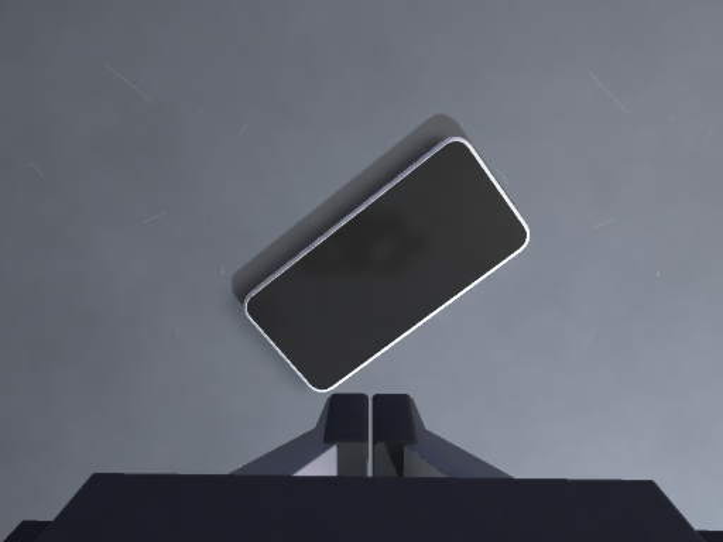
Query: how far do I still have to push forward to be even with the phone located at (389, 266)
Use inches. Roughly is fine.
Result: 4 inches.
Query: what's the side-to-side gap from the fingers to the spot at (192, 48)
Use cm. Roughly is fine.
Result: 8 centimeters to the left.
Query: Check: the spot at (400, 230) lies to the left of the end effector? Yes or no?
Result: No.
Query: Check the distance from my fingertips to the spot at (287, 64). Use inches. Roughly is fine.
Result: 7 inches.
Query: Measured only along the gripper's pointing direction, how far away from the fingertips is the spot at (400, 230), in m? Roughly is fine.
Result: 0.11 meters.
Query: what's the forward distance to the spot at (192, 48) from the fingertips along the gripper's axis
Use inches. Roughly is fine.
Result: 5 inches.
